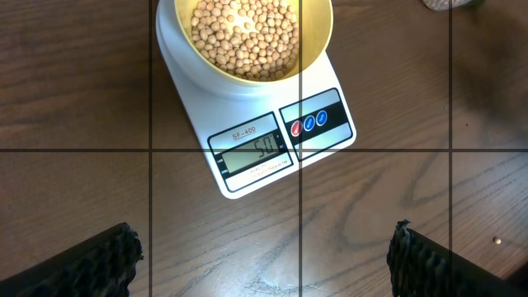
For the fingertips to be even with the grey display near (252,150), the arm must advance 15.2 cm.
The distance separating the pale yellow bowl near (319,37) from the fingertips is 18.1 cm.
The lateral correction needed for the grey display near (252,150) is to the left.
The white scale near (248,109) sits 16.9 cm from the gripper's fingertips.
